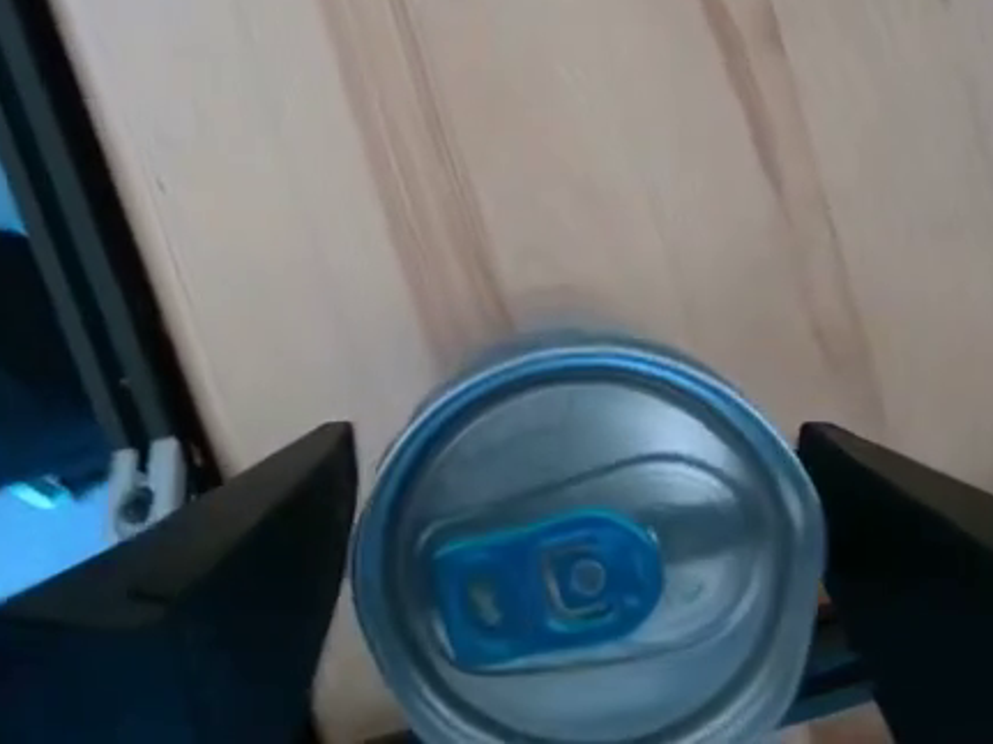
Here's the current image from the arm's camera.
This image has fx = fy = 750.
Distance from the fingertips to the can: 3 centimeters.
